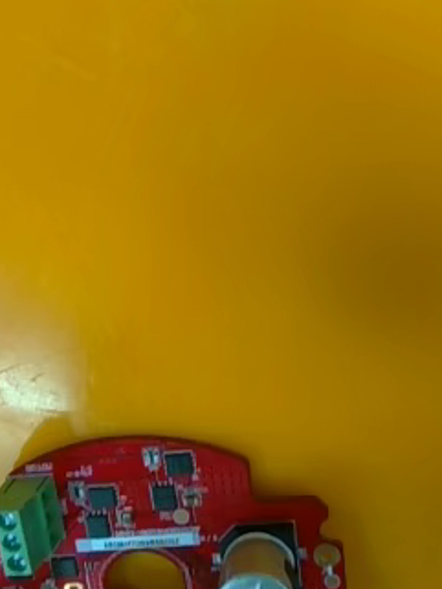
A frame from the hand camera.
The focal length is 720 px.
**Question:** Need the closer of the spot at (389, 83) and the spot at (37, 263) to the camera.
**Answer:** the spot at (389, 83)

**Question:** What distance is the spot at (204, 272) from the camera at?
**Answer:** roughly 14.0 cm

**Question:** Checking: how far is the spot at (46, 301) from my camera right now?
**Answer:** roughly 14.6 cm

